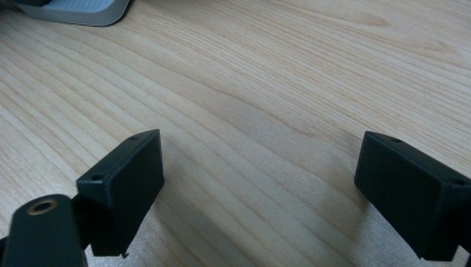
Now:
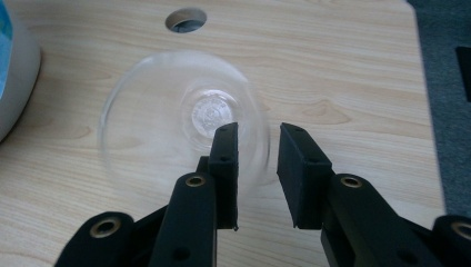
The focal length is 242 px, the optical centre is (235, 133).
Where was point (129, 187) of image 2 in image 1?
[380, 69]
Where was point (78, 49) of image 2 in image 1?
out of view
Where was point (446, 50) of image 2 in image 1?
out of view
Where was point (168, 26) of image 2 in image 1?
out of view
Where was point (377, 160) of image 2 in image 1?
out of view
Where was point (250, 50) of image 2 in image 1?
out of view
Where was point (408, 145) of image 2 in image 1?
out of view
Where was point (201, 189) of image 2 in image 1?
on the gripper
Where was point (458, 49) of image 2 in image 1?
out of view
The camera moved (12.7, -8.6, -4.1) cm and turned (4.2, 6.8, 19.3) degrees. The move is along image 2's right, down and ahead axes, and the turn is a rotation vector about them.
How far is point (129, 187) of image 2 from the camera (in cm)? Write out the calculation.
In image 1: (380, 69)
Lens distortion: small
Corrected for the turn = (380, 69) rotated by (-4.2, -6.8, -19.3) degrees = (318, 54)
Shift in x = 318 - 129 = 189 px
Pixels from centre = 318 - 235 = 83 px
Depth = (focal length * move right - pixels from centre * move ahead) / shift = (242 * 12.7 - 83 * (-4.1)) / 189 = (3073.4 - (-340.3)) / 189 = 3413.7 / 189 = 18.1 cm
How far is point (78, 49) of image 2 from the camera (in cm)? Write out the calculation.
In image 1: out of view, so can't triangulate
Depth: about 27.0 cm
